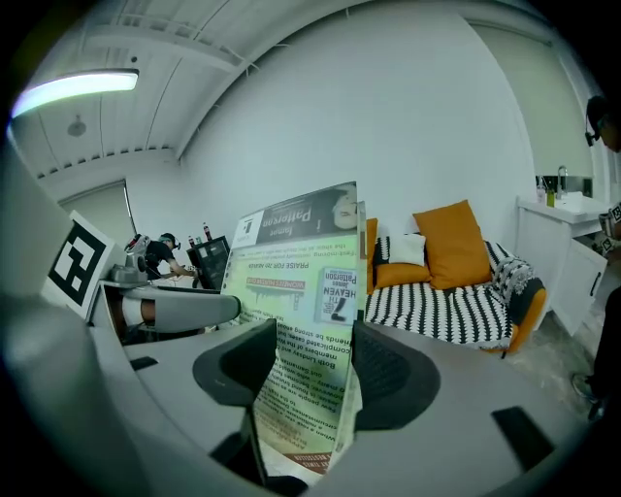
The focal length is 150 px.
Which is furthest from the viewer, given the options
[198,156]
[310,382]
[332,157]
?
[198,156]

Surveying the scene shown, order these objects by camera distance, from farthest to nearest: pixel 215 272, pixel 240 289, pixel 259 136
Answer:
pixel 215 272, pixel 259 136, pixel 240 289

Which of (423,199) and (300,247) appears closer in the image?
(300,247)

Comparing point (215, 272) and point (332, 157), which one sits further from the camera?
point (215, 272)

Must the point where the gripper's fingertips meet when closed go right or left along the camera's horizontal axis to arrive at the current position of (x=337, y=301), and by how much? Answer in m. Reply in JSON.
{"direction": "right", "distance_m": 0.022}

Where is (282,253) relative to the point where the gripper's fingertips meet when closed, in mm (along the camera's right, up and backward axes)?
(-18, 50, -9)

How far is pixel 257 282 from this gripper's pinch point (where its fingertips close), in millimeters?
50

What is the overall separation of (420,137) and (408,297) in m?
1.034

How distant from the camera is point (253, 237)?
135mm

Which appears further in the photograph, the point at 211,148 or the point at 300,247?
the point at 211,148

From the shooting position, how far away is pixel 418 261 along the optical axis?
800 mm

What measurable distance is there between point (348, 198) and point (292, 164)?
129.0 centimetres

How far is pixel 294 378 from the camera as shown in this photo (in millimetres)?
89

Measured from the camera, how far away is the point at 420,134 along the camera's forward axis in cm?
68.6

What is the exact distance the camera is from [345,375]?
0.075 metres

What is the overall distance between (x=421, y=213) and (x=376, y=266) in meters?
0.488

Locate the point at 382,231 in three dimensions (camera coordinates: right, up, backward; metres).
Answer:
(0.518, 0.138, -1.043)

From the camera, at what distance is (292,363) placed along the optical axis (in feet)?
0.306

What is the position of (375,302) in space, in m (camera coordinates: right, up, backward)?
(0.373, -0.319, -0.819)

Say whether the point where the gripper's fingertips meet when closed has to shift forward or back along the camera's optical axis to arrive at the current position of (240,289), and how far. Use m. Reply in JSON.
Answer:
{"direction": "forward", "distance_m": 0.021}

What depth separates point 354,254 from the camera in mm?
97

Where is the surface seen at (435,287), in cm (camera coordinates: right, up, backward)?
(71.8, -22.6, -70.9)

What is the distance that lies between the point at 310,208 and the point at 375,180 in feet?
3.417

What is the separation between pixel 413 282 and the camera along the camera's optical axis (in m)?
0.839

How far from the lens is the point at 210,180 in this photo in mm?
1752

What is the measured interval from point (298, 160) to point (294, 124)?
0.331m

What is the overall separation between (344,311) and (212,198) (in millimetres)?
2482
